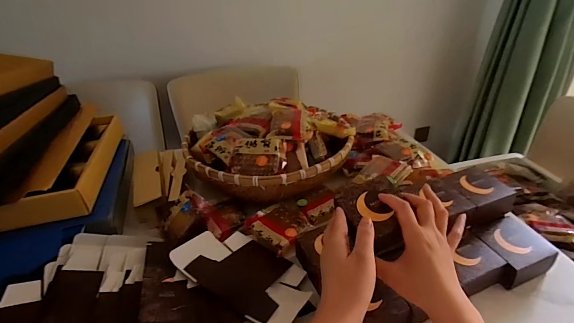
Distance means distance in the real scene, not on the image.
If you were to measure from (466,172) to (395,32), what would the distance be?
46.73 inches

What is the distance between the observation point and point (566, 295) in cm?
45.2

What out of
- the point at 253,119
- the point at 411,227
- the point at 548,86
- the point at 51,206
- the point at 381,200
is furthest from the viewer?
the point at 548,86

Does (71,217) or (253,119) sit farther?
(253,119)

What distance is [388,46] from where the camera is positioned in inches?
62.21

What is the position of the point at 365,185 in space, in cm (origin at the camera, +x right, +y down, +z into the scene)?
(11.4, 3.5, 46.0)

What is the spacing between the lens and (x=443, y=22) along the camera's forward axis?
4.708 ft

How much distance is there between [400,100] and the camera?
5.610ft

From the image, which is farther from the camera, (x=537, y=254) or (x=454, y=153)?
(x=454, y=153)

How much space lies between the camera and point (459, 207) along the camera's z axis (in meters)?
0.485

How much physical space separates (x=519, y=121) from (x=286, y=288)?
1175mm

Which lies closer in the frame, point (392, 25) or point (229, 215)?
point (229, 215)

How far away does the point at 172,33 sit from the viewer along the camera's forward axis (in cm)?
120.3

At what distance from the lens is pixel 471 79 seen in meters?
1.508

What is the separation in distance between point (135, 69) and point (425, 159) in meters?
0.966

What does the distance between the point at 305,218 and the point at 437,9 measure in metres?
1.323

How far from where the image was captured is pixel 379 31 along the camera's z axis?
154.8cm

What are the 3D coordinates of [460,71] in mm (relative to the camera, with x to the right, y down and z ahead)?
(850, -441, 1523)

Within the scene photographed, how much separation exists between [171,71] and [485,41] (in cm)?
134.2

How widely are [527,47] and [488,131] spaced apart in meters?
0.328

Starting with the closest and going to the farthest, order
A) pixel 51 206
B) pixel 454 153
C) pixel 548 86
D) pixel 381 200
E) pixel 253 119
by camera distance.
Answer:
pixel 381 200 → pixel 51 206 → pixel 253 119 → pixel 548 86 → pixel 454 153

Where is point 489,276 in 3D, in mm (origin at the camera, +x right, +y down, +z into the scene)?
(285, 160, 444)

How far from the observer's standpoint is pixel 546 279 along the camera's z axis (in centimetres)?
46.9
